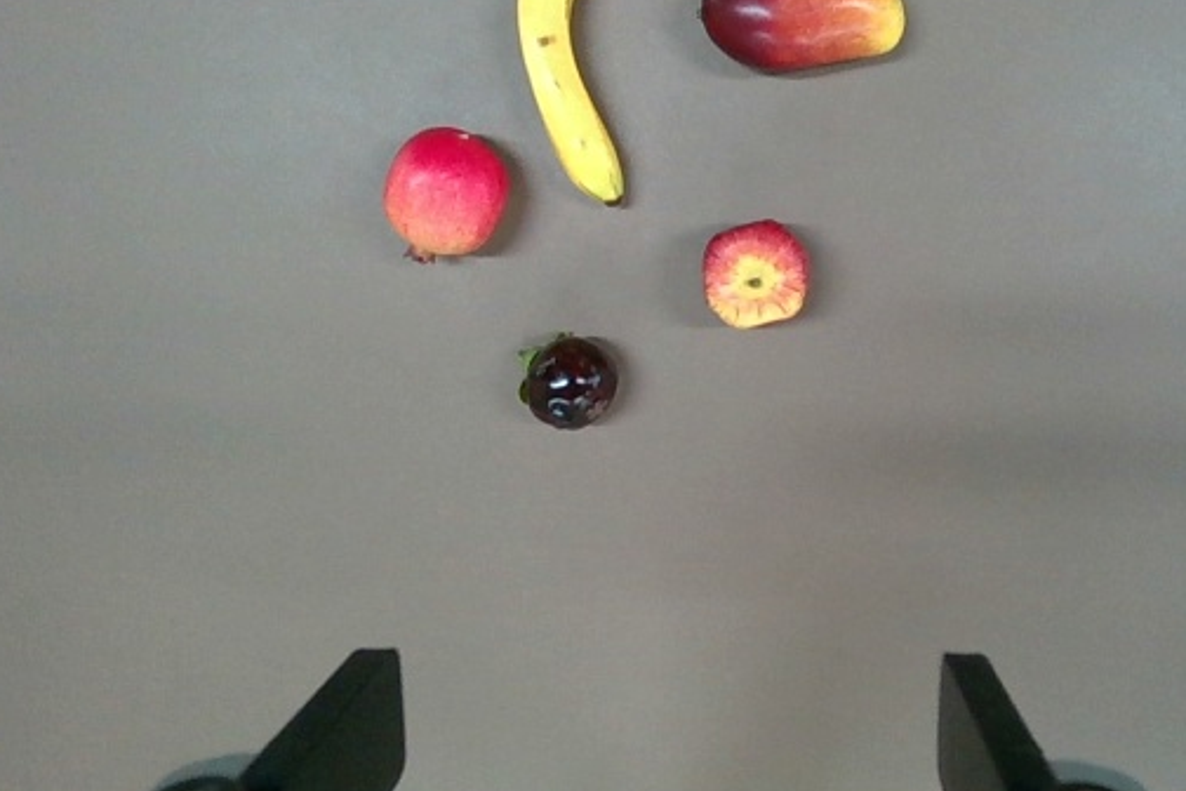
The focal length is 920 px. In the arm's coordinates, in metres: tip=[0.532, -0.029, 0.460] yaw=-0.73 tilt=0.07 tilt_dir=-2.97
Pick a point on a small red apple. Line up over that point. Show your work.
Small red apple: at (754, 262)
Spot straight below the gripper: (741, 350)
Offset right in the image ≈ 0.010 m
Offset up in the image ≈ 0.062 m
Image right, in the arm's axes = (cos(yaw), sin(yaw)) = (cos(-0.73), sin(-0.73)) = (0.745, -0.667)
Image up, in the arm's axes = (-sin(yaw), cos(yaw)) = (0.667, 0.745)
Move = offset right × image right + offset up × image up = 0.010 × (0.745, -0.667) + 0.062 × (0.667, 0.745) = (0.049, 0.040) m
New position = tip + move = (0.532, -0.029) + (0.049, 0.040) = (0.581, 0.011) m
Length of the move = √(0.049² + 0.040²) = 0.063 m
Already lined up (within 0.02 m)? 0.063 ≥ 0.02, so no
